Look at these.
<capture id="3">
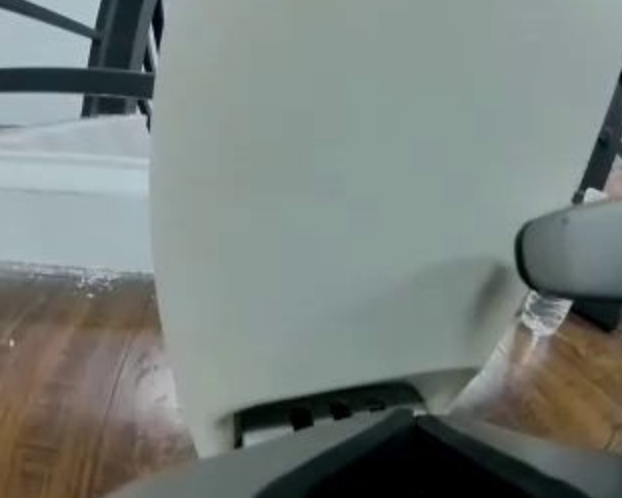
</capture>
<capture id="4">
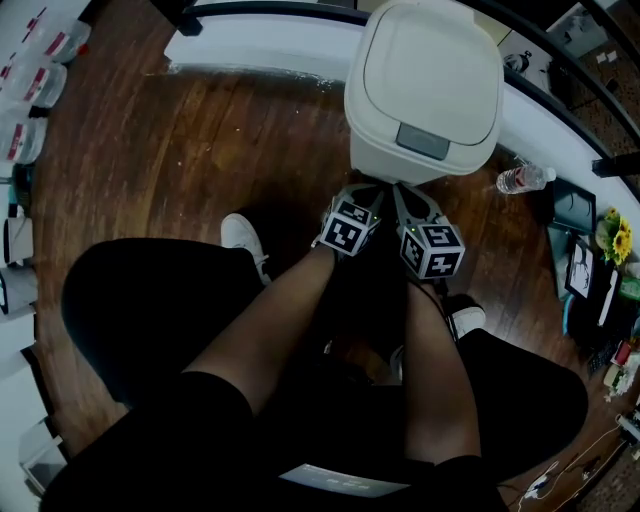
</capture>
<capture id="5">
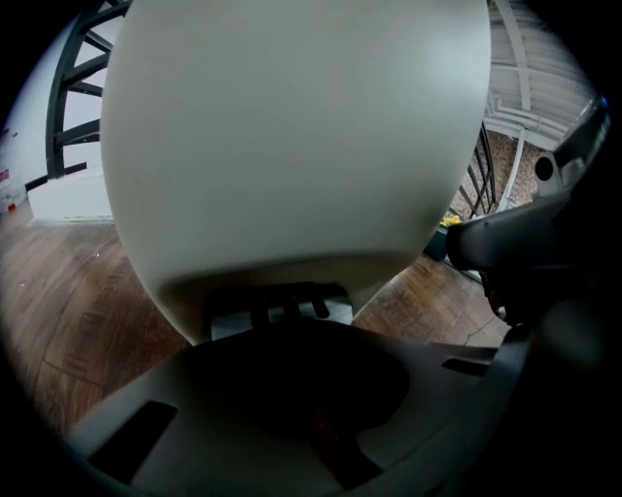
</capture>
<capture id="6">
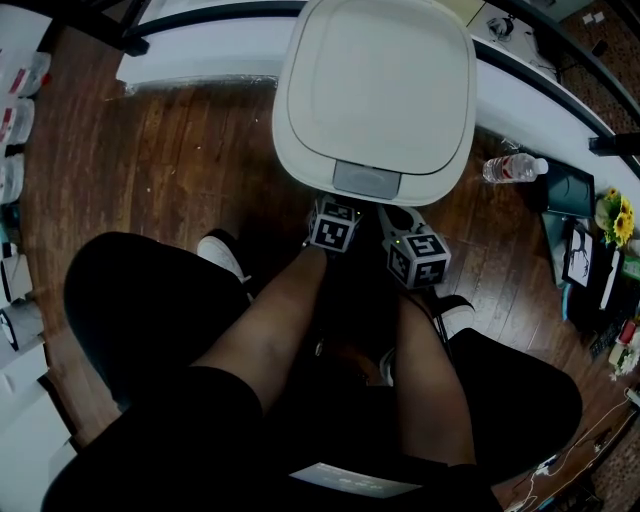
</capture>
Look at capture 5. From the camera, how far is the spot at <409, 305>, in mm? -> Approximately 242 mm
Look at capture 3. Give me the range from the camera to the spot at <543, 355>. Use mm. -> Approximately 367 mm
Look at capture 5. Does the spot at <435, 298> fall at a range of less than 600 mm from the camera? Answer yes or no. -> Yes
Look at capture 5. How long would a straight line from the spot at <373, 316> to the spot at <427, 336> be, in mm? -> Approximately 104 mm
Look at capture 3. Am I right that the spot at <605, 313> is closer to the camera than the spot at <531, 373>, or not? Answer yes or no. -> No
